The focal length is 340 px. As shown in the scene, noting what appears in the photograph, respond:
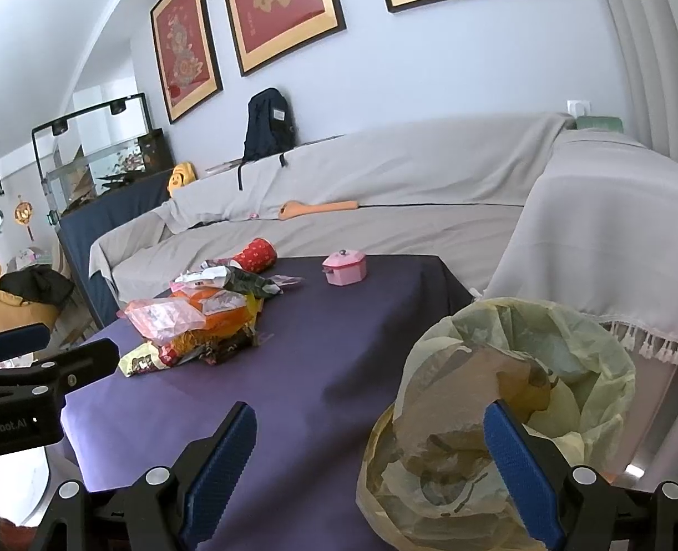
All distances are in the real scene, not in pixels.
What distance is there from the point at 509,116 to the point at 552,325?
0.817 meters

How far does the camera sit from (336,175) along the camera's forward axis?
131.2 cm

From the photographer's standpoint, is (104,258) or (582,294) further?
(104,258)

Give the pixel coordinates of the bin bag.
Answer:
(524,415)

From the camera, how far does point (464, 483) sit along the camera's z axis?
18.9 centimetres

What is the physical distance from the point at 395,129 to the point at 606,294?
3.102ft

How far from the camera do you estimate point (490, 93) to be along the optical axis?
105.3 centimetres

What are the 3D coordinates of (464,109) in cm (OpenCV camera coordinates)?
(45.6, -64.7, 114.0)

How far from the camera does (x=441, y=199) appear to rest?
1067mm

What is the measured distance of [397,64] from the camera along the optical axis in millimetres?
1205

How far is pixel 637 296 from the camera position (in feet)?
1.068

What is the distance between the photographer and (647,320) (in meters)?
0.322

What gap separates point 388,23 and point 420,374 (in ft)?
4.726

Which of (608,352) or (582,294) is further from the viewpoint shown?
(582,294)

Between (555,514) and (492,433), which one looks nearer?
(555,514)

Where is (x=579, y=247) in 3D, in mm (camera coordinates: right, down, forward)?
(302, -45, 357)

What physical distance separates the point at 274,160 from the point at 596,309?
1404 mm

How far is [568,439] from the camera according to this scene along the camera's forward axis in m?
0.178
